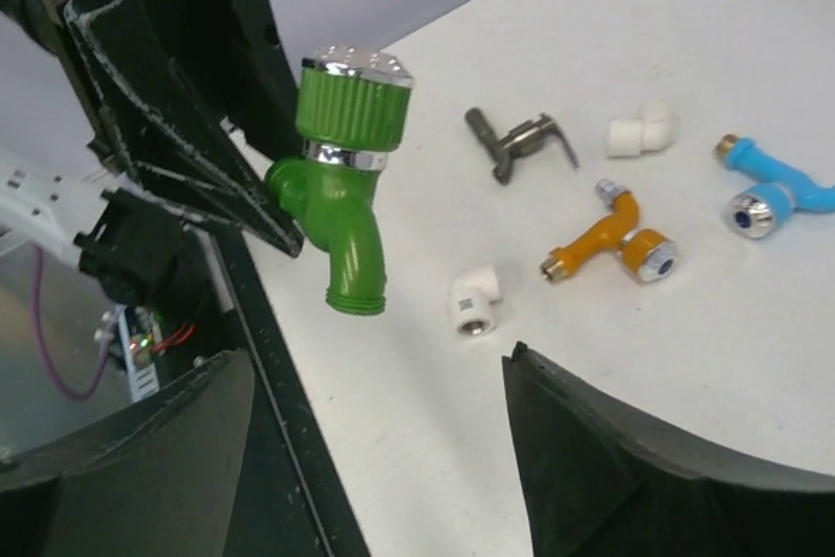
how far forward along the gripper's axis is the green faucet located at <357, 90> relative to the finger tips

7.5 centimeters

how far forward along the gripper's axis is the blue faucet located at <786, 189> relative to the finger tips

25.8 centimeters

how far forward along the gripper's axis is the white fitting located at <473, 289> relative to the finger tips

22.0 centimeters

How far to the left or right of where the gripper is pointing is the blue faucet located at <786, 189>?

31.9 centimeters to the right

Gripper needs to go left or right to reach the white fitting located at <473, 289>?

right

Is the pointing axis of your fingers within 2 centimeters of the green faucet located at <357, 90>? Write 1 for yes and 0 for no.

0

